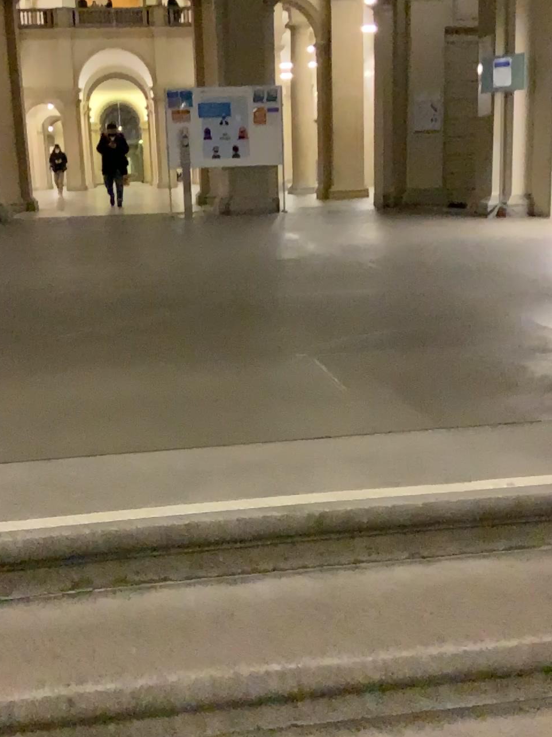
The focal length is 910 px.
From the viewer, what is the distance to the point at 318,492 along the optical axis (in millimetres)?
1878

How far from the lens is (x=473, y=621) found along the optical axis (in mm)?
1644

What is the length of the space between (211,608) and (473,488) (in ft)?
1.95

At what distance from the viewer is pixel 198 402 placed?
8.57 feet

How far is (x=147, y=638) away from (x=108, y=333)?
2.31m

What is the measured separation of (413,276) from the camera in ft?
16.3

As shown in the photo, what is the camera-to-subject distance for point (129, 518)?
179 centimetres

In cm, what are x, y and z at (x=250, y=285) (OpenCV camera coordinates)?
(-14, -45, 489)

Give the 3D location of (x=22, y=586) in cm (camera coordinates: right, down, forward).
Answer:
(-49, 42, 177)

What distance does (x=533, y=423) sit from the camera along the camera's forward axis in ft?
7.62

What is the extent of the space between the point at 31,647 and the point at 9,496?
1.34 ft

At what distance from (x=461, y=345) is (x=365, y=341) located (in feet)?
1.17

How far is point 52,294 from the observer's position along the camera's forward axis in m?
4.76

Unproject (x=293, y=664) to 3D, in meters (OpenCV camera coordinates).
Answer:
(0.03, 0.49, 1.52)

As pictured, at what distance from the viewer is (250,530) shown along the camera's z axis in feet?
6.04

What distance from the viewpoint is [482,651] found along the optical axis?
5.20 ft
